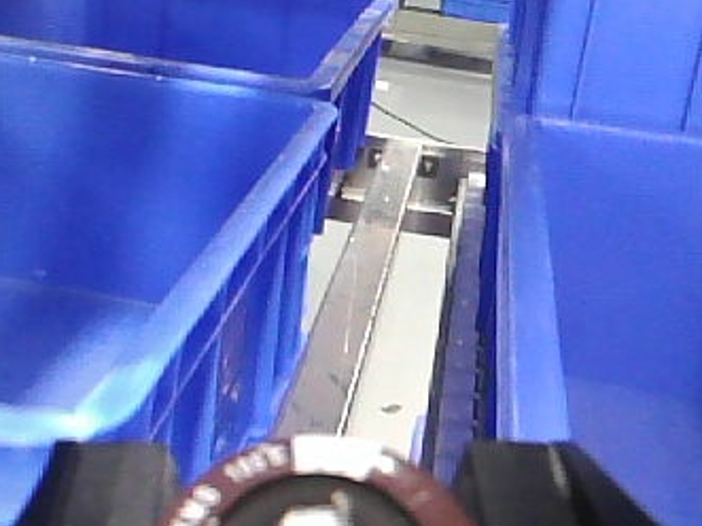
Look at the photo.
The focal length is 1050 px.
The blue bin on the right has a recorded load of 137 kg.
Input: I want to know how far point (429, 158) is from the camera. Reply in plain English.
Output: Maybe 115.6 cm.
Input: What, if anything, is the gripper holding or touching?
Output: It is unclear; a reddish-brown ring is at the gripper.
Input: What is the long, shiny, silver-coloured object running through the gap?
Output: A metal rail.
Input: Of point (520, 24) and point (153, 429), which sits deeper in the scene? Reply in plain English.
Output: My answer is point (520, 24).
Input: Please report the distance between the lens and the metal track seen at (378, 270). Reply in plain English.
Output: Estimated at 78.7 cm.
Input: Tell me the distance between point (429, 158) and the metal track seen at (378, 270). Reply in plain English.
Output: Just about 39.4 cm.
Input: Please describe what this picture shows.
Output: The picture shows several blue plastic bins on either side of a narrow gap containing a metal rail, with part of a dark gripper and a reddish-brown ring visible at the bottom edge.
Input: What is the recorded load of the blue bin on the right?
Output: The recorded load of the blue bin on the right is 137 kg.
